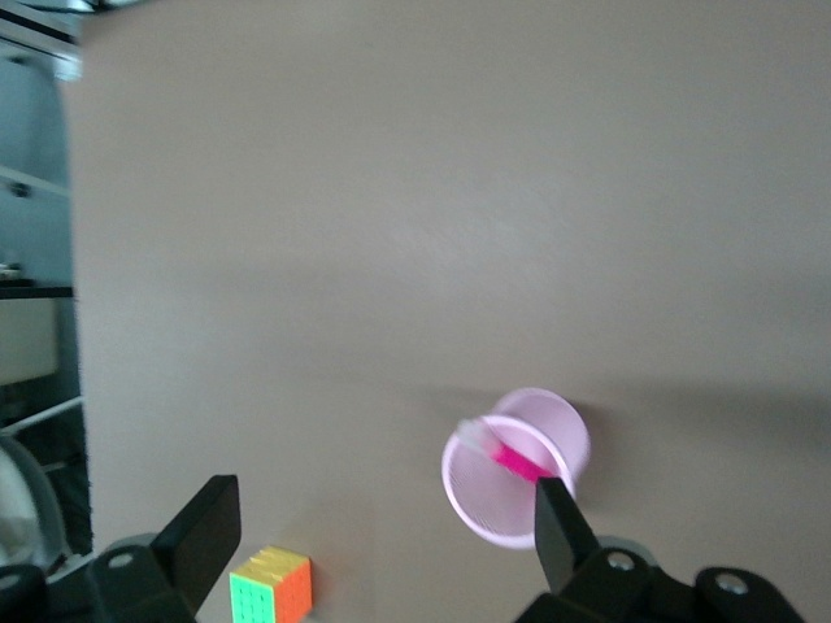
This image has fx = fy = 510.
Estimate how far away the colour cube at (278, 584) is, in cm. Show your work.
Real span ≈ 8.6 cm
Endpoints: (230, 584), (312, 584)
Span in pixels = 312 - 230 = 82 px
Depth = focal length × real span / span in pixels = 510 × 8.6 / 82 = 53.5 cm
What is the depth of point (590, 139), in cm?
38.4
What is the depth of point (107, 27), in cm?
61.6
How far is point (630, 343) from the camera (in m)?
0.39
